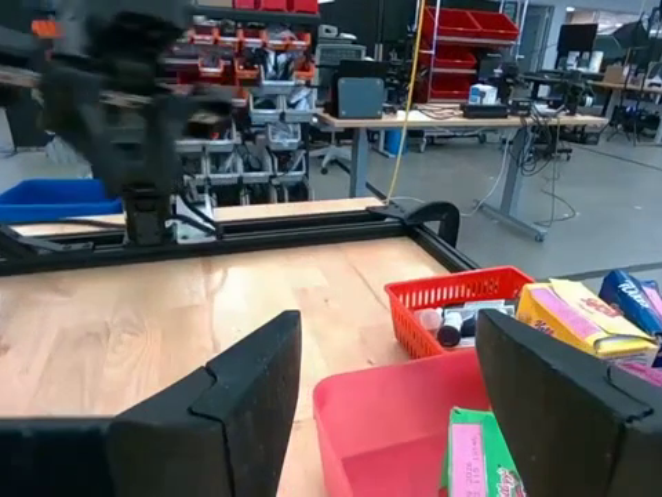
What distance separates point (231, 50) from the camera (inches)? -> 78in
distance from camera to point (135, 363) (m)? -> 0.39m
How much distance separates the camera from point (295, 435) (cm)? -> 33cm
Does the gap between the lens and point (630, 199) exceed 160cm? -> yes
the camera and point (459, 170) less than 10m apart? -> yes
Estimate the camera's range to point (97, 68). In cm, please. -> 33cm
